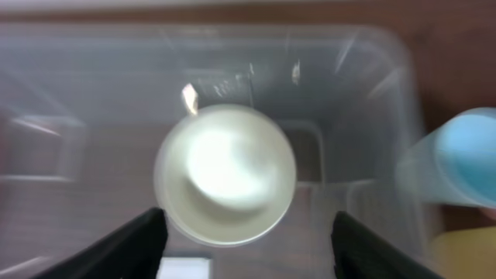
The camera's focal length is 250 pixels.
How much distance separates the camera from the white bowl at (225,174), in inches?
I'd estimate 9.0 inches.
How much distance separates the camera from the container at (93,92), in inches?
I'd estimate 9.1 inches.
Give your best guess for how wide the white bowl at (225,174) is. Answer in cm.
About 11.7 centimetres across.
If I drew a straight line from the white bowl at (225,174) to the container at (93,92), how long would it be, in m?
approx 0.143 metres
